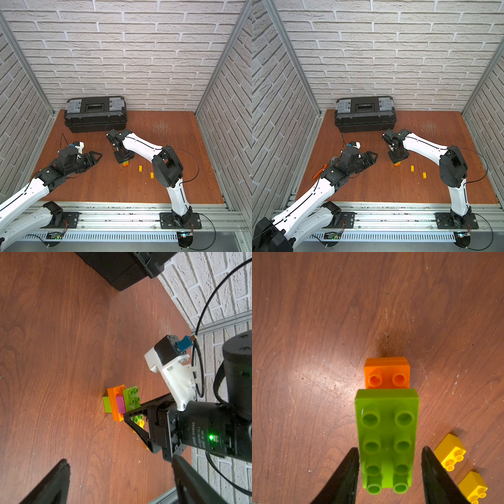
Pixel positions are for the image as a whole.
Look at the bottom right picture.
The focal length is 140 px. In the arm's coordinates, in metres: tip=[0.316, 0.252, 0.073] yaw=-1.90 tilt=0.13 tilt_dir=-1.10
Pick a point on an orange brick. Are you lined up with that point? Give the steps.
Orange brick: at (386, 373)
Where the gripper would land: (392, 456)
Offset right in the picture: about -0.002 m
Offset up in the picture: about 0.047 m
Picture right, in the arm's axes = (cos(yaw), sin(yaw)) = (cos(-1.90), sin(-1.90)) = (-0.323, -0.946)
Picture up, in the arm's axes = (-sin(yaw), cos(yaw)) = (0.946, -0.323)
Move = offset right * picture right + offset up * picture up = -0.002 * (-0.323, -0.946) + 0.047 * (0.946, -0.323) = (0.045, -0.013) m
Target = tip + move = (0.316, 0.252) + (0.045, -0.013) = (0.361, 0.239) m
Length of the move = sqrt(0.045^2 + (-0.013)^2) = 0.047 m
Lined up (within 0.02 m)? 0.047 >= 0.02, so no
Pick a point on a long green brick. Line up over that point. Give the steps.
Long green brick: at (386, 426)
Where the gripper would land: (392, 456)
Offset right in the picture: about -0.004 m
Offset up in the picture: about 0.030 m
Picture right, in the arm's axes = (cos(yaw), sin(yaw)) = (cos(-1.90), sin(-1.90)) = (-0.323, -0.946)
Picture up, in the arm's axes = (-sin(yaw), cos(yaw)) = (0.946, -0.323)
Move = offset right * picture right + offset up * picture up = -0.004 * (-0.323, -0.946) + 0.030 * (0.946, -0.323) = (0.030, -0.006) m
Target = tip + move = (0.316, 0.252) + (0.030, -0.006) = (0.346, 0.246) m
Length of the move = sqrt(0.030^2 + (-0.006)^2) = 0.031 m
Lined up to begin with (within 0.02 m)? 0.031 >= 0.02, so no
